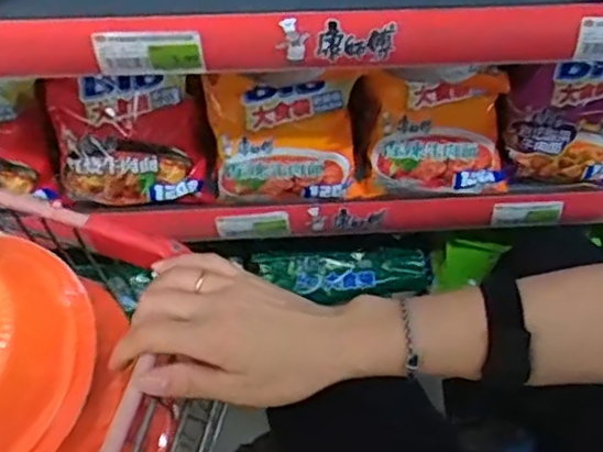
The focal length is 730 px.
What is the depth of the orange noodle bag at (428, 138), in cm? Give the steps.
Edges: (366, 86), (509, 86)
True size ~ 15.1 cm
Apparent size = 509 - 366 = 143 px
Depth = focal length * true size / apparent size = 730 * 15.1 / 143 = 77.1 cm
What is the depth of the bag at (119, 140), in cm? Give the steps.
Edges: (55, 140), (213, 140)
True size ~ 16.3 cm
Apparent size = 213 - 55 = 158 px
Depth = focal length * true size / apparent size = 730 * 16.3 / 158 = 75.3 cm
